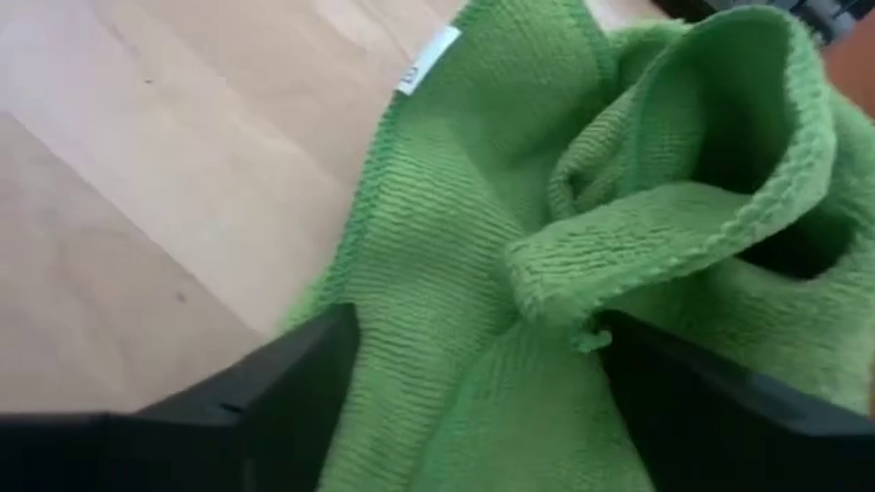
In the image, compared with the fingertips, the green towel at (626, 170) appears higher.
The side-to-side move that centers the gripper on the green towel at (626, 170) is 35 mm to the right.
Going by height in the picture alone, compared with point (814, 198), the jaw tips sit lower.
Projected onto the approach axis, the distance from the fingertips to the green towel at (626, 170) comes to 12 mm.
